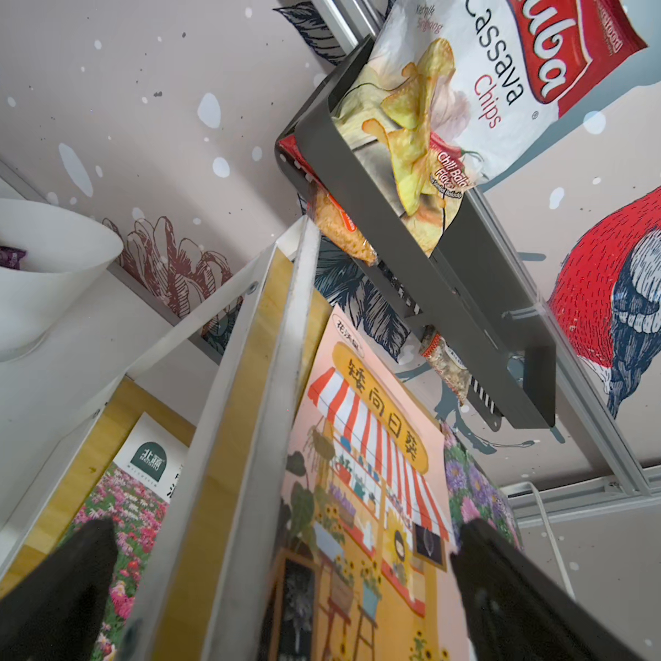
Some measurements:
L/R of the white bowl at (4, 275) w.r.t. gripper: left
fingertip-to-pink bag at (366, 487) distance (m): 0.08
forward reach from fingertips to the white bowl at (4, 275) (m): 0.19
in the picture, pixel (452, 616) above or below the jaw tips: below
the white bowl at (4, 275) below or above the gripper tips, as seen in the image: above
